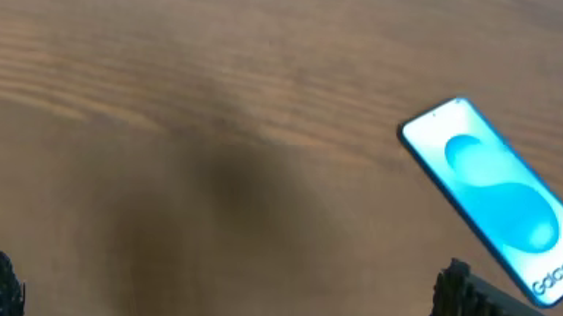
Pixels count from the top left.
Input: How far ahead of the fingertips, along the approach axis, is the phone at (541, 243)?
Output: Still 7.7 inches.
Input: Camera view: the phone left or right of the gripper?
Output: For the phone, it's right.
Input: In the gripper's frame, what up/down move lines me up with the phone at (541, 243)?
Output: Go 5.9 inches down.
